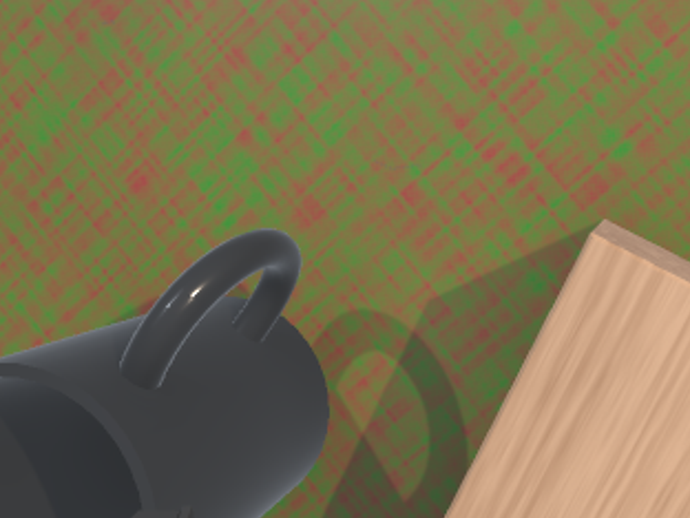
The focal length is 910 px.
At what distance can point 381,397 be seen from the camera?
0.915 ft

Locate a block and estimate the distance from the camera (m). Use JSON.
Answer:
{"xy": [591, 510], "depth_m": 0.209}

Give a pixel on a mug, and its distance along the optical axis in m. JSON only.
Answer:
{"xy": [58, 481], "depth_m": 0.267}

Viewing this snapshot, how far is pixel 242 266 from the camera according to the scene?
21.3 centimetres

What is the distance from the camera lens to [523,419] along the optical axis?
213 millimetres

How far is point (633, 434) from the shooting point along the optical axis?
0.204 m

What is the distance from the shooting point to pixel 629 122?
0.804 ft
